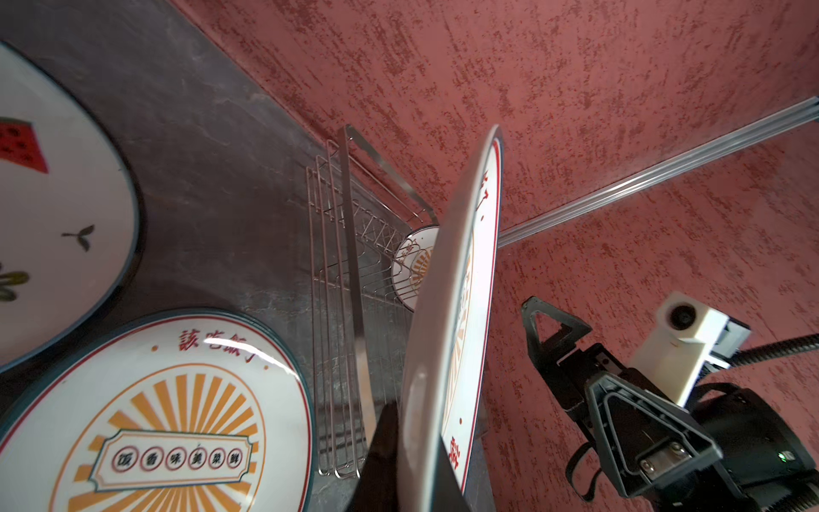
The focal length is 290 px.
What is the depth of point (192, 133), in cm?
31.4
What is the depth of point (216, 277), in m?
0.284
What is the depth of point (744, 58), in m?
0.537
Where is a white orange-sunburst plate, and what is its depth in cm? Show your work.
Location: (413, 254)
Edge pixels: (399, 298), (422, 227)
Size in the image = √((422 - 399)² + (298 - 227)²) = 75 px
Actual size ≈ 14.5 cm
Distance from the camera = focal length × actual size / size in the image = 290 × 14.5 / 75 = 56.1 cm
